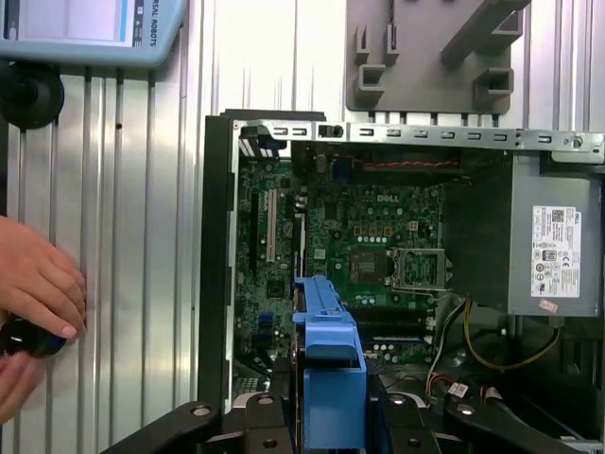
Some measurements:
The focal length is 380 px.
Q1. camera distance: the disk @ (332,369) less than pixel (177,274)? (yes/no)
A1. yes

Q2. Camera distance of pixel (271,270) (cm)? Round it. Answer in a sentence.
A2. From where the picture was taken, pixel (271,270) is about 45 centimeters away.

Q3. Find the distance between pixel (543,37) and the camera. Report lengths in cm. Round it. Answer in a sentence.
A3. Along the camera's viewing axis, pixel (543,37) is 48 centimeters out.

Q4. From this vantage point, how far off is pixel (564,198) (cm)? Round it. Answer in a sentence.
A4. Pixel (564,198) lies at roughly 32 centimeters from the camera.

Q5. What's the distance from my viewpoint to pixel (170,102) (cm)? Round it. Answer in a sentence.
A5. The distance between the lens and pixel (170,102) is 47 centimeters.

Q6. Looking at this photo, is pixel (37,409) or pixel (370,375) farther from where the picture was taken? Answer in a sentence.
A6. Depth comparison of pixel (37,409) and pixel (370,375): the farther is pixel (37,409).

